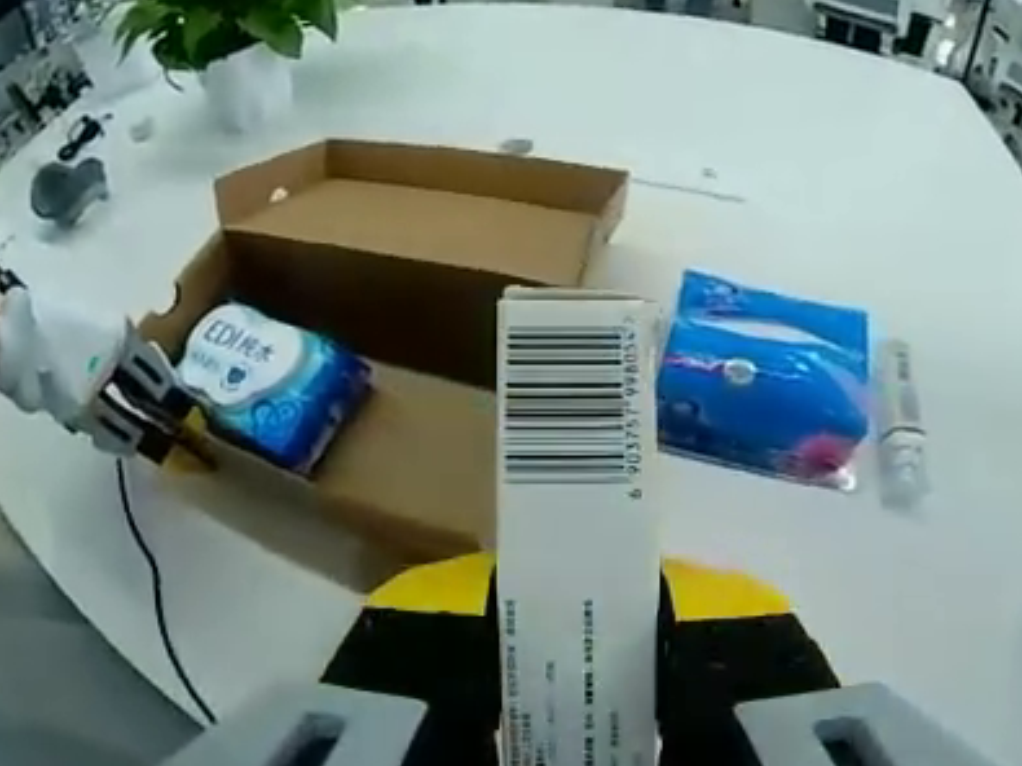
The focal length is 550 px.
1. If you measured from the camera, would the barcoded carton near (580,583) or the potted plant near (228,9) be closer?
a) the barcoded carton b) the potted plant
a
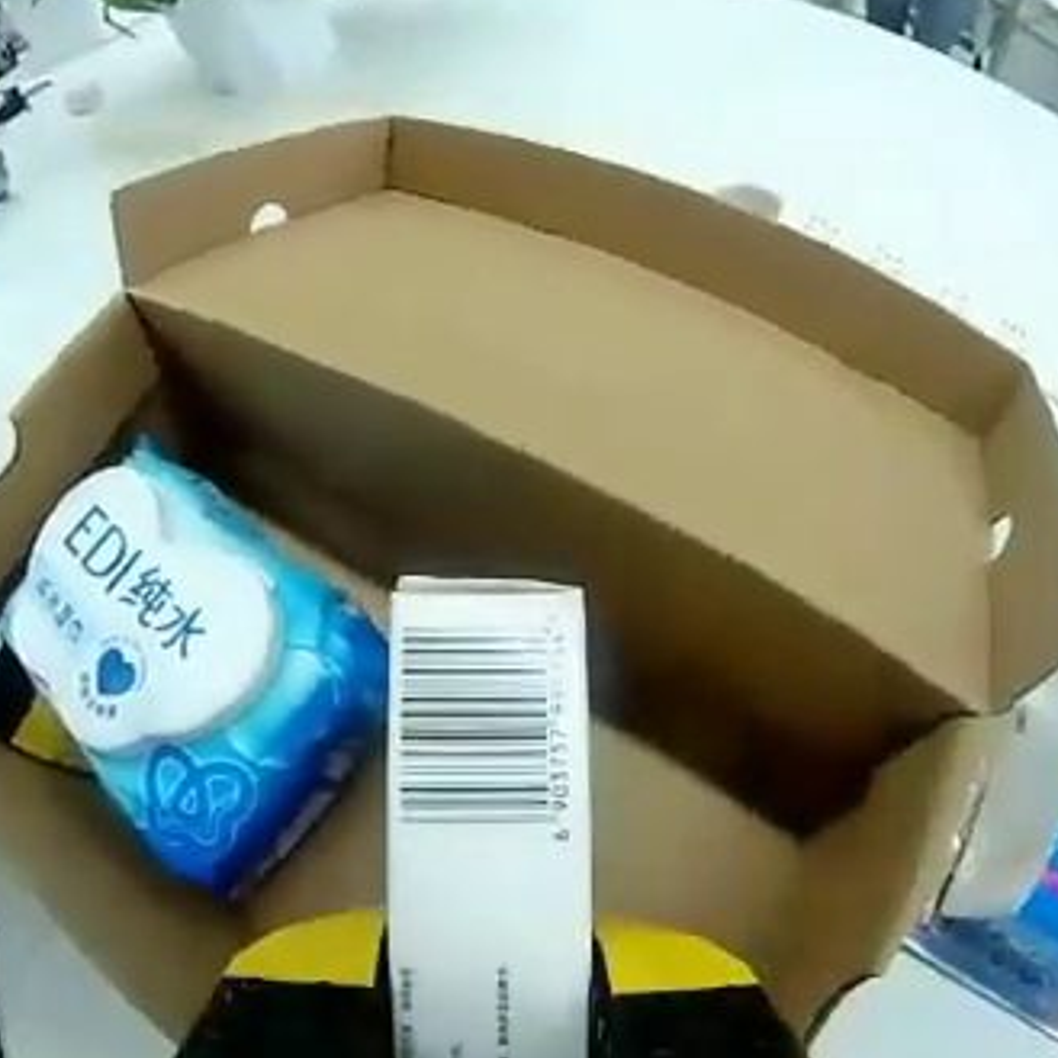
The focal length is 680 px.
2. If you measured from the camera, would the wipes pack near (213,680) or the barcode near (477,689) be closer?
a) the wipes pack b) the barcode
b
